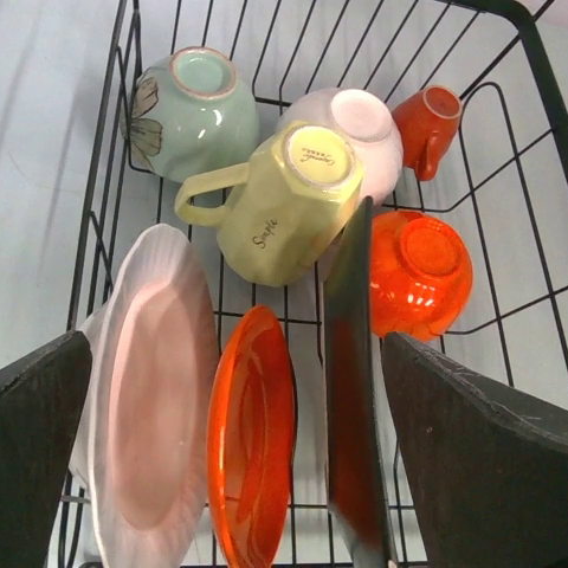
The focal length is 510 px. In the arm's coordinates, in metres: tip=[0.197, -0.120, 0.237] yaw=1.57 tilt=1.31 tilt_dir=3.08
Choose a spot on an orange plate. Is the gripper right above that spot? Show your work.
Orange plate: at (252, 427)
Going straight down, the gripper lands at: (164, 432)
Error right in the image ≈ 0.059 m
Error up in the image ≈ 0.007 m
Image right, in the arm's axes = (cos(yaw), sin(yaw)) = (cos(1.57), sin(1.57)) = (0.001, 1.000)
Image up, in the arm's axes = (-sin(yaw), cos(yaw)) = (-1.000, 0.001)
Move = error right * image right + error up * image up = 0.059 * (0.001, 1.000) + 0.007 * (-1.000, 0.001) = (-0.007, 0.059) m
Target = tip + move = (0.197, -0.120) + (-0.007, 0.059) = (0.190, -0.061) m
Distance to move = sqrt((-0.007)^2 + 0.059^2) = 0.059 m
Lined up (within 0.02 m)? 0.059 >= 0.02, so no
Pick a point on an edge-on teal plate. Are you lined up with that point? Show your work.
Edge-on teal plate: at (352, 392)
Going straight down, the gripper lands at: (164, 432)
Error right in the image ≈ 0.063 m
Error up in the image ≈ 0.000 m
Image right, in the arm's axes = (cos(yaw), sin(yaw)) = (cos(1.57), sin(1.57)) = (0.001, 1.000)
Image up, in the arm's axes = (-sin(yaw), cos(yaw)) = (-1.000, 0.001)
Move = error right * image right + error up * image up = 0.063 * (0.001, 1.000) + 0.000 * (-1.000, 0.001) = (0.000, 0.063) m
Target = tip + move = (0.197, -0.120) + (0.000, 0.063) = (0.197, -0.057) m
Distance to move = sqrt(0.000^2 + 0.063^2) = 0.063 m
Lined up (within 0.02 m)? 0.063 >= 0.02, so no
